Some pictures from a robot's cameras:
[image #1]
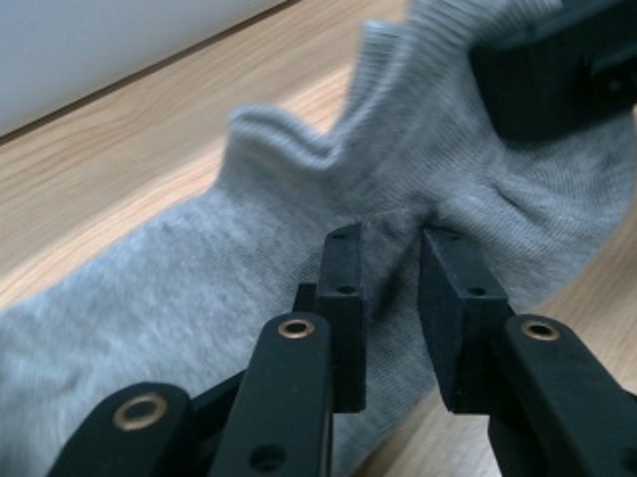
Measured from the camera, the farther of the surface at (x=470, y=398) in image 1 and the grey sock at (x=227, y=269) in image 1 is the grey sock at (x=227, y=269) in image 1.
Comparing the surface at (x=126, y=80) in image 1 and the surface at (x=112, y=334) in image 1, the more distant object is the surface at (x=126, y=80) in image 1.
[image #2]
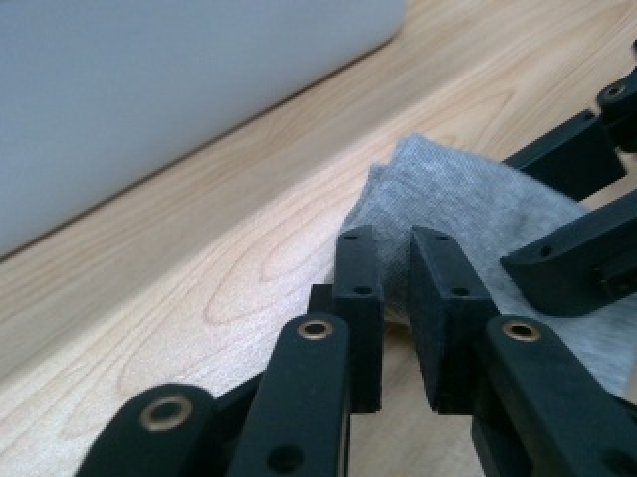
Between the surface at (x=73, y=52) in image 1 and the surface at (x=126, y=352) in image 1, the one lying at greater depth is the surface at (x=73, y=52) in image 1.
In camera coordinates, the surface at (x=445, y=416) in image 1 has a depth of 3.8 in.
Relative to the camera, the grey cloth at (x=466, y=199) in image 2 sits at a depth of 3.9 in.
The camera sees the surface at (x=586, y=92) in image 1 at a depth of 3.0 in.
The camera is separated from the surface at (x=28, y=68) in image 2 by 4.9 in.
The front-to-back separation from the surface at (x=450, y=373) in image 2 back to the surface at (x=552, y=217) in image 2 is 1.4 in.
